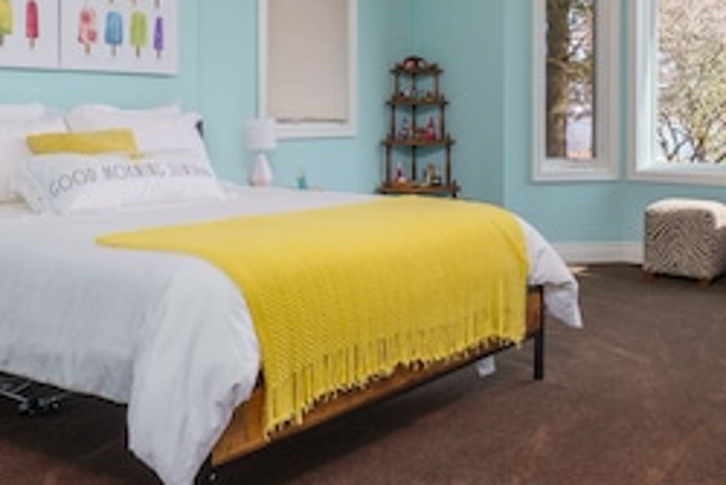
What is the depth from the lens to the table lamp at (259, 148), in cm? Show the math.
Edges: (261, 117), (261, 187)
True span across the view ≈ 36.5 cm
Apparent span = 187 − 117 = 70 px
Focal length ≈ 890 px
Depth = focal length × true span ÷ apparent span = 890 × 36.5 ÷ 70 = 464.1 cm
